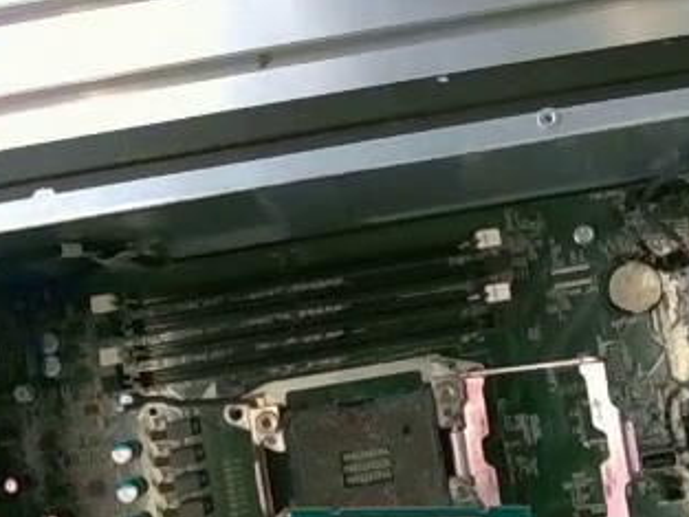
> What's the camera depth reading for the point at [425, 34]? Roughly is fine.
38 cm.
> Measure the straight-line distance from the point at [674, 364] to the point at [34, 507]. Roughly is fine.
26 cm.
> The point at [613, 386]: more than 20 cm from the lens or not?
Yes.
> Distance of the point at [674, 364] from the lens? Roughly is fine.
34 cm.
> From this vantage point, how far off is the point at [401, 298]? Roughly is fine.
34 cm.
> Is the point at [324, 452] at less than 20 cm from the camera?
No.
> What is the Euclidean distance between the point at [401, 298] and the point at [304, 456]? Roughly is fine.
7 cm.
